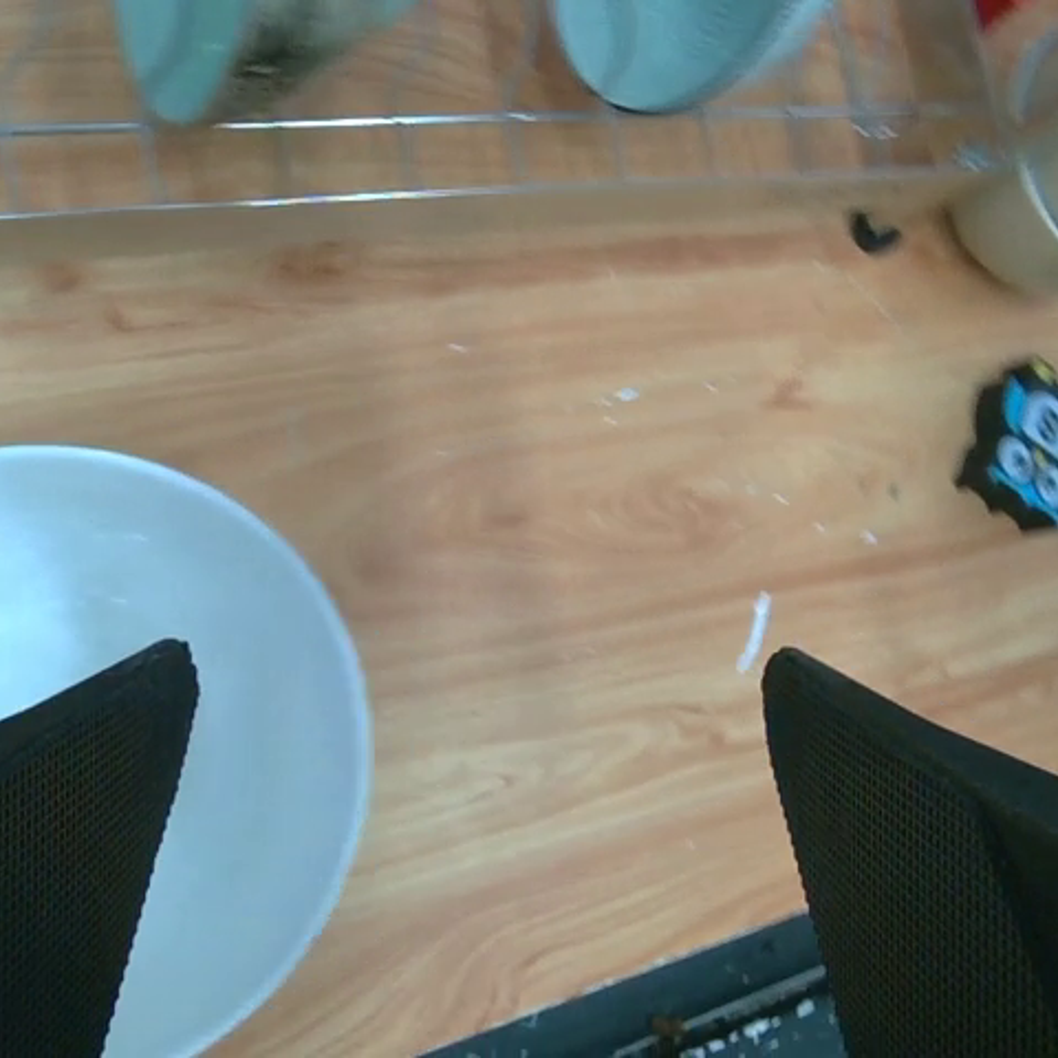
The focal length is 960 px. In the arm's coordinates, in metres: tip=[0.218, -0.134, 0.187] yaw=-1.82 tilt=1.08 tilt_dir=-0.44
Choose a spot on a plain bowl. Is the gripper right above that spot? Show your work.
Plain bowl: at (12, 563)
Where the gripper would land: (340, 673)
Gap right in the picture: about -0.085 m
Gap up in the picture: about 0.028 m
Picture right, in the arm's axes = (cos(yaw), sin(yaw)) = (cos(-1.82), sin(-1.82)) = (-0.247, -0.969)
Picture up, in the arm's axes = (-sin(yaw), cos(yaw)) = (0.969, -0.247)
Move = gap right * picture right + gap up * picture up = -0.085 * (-0.247, -0.969) + 0.028 * (0.969, -0.247) = (0.048, 0.075) m
Target = tip + move = (0.218, -0.134) + (0.048, 0.075) = (0.266, -0.059) m
Length of the move = sqrt(0.048^2 + 0.075^2) = 0.089 m
Lined up (within 0.02 m)? 0.089 >= 0.02, so no
